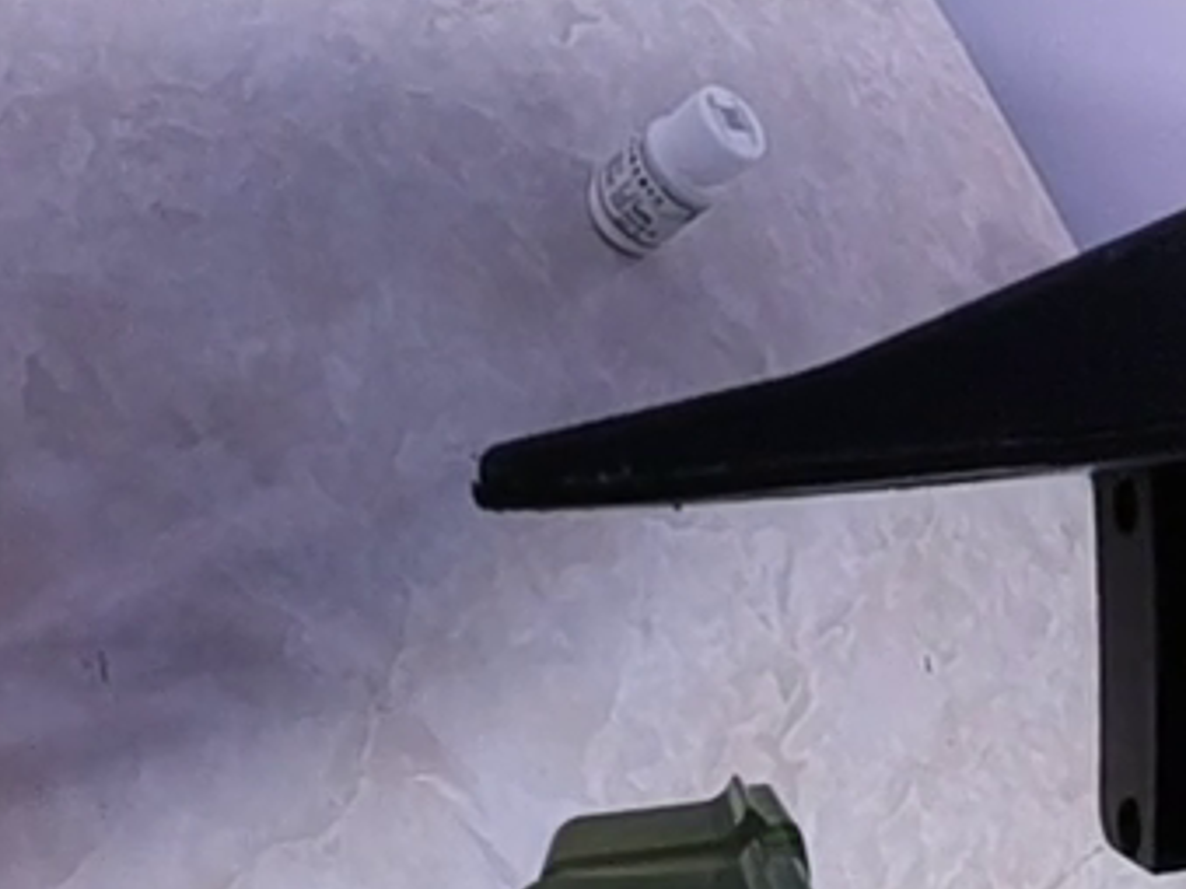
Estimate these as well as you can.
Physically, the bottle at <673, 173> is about 57 mm in length.
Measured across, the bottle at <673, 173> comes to 28 mm.
